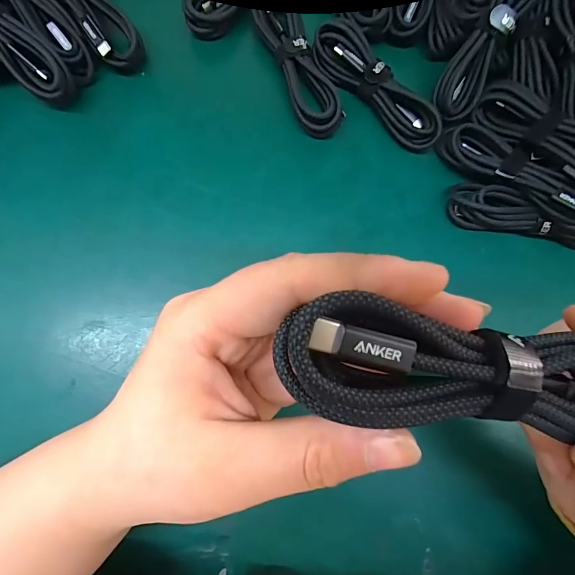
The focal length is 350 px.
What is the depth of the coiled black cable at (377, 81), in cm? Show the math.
Edges: (319, 27), (432, 146)
True size ~ 11.8 cm
Size in the image = sqrt((432 - 319)**2 + (146 - 27)**2) = 164 px
Depth = focal length * true size / size in the image = 350 * 11.8 / 164 = 25.2 cm
